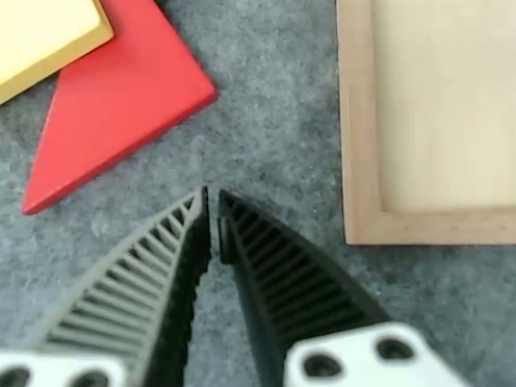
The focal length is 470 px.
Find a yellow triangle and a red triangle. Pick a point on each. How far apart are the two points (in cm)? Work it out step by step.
Yellow triangle: at (35, 16), depth ≈ 14.0 cm
Red triangle: at (137, 85), depth ≈ 14.7 cm
Offset in the image plane ≈ 3.4 cm
Depth offset = 14.7 - 14.0 = 0.7 cm
Distance = √(offset in the image plane² + depth offset²) = √(3.4² + 0.7²) = 3.5 cm
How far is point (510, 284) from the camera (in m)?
0.149
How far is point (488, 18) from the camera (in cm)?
16.7
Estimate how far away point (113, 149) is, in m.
0.143
